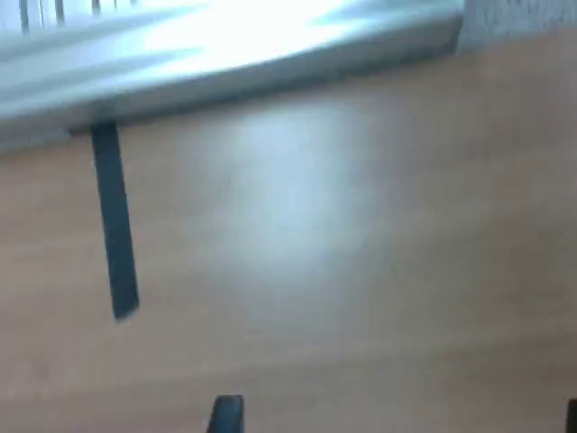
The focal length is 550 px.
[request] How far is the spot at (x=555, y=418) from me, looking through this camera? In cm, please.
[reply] ~38.8 cm
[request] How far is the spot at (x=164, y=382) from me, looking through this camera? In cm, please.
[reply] ~44.4 cm
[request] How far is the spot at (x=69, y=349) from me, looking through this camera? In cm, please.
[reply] ~46.2 cm
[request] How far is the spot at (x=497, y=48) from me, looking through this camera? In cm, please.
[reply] ~41.1 cm
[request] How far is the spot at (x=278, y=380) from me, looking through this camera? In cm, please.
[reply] ~42.7 cm
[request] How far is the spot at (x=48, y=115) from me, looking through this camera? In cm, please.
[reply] ~44.2 cm
